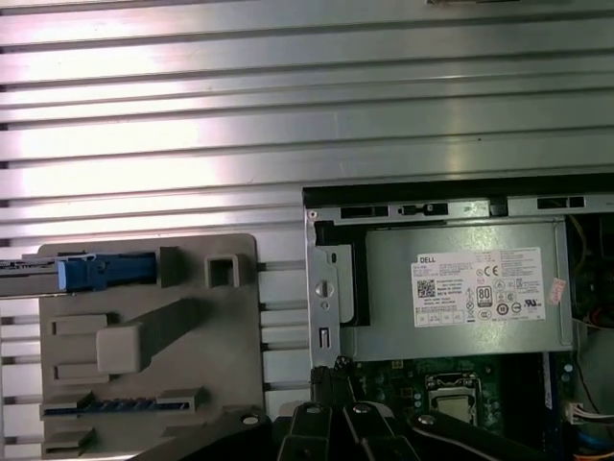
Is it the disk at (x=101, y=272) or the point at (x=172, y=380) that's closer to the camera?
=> The disk at (x=101, y=272)
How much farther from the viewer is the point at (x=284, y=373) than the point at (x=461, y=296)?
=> Roughly 155mm
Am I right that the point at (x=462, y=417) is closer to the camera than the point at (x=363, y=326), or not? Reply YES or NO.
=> NO
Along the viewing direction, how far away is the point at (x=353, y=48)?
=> Roughly 385mm
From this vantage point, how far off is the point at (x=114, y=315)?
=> Roughly 370mm
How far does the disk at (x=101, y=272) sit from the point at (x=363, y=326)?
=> Roughly 174mm
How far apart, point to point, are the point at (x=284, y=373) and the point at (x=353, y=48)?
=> Roughly 334mm
